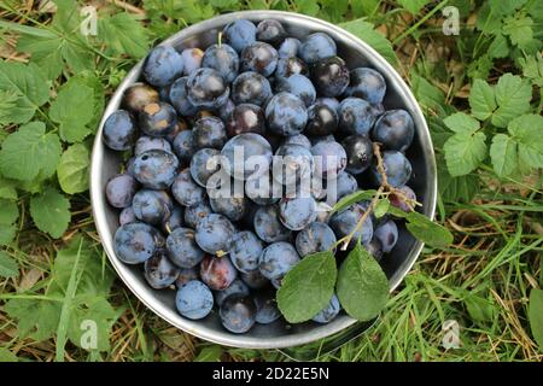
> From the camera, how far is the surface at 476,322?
Estimated at 69.6cm.
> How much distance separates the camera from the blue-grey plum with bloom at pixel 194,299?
I'd estimate 60.4cm.
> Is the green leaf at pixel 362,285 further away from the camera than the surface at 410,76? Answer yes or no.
no
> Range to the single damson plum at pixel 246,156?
57.4cm.
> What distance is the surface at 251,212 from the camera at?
61.0cm.
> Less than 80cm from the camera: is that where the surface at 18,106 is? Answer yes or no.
yes
